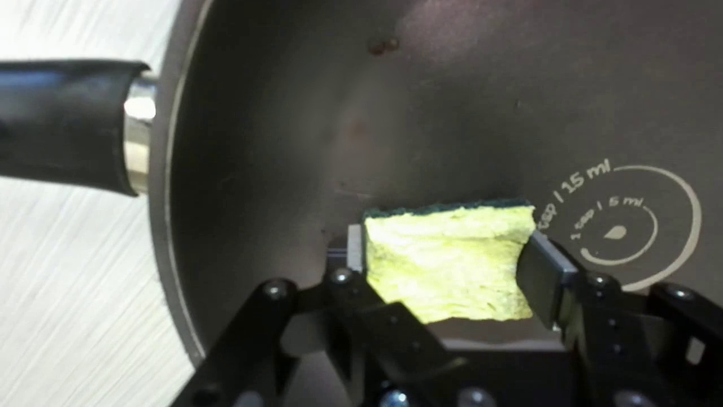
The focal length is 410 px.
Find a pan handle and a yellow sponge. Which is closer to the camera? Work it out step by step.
Pan handle: at (65, 124), depth ≈ 12.3 cm
Yellow sponge: at (452, 265), depth ≈ 15.2 cm
Compare the depths: 12.3 < 15.2
Answer: pan handle
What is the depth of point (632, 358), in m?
0.09
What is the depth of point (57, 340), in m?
0.24
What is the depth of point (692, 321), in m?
0.10
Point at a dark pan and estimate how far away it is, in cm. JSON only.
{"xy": [271, 130], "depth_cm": 15.7}
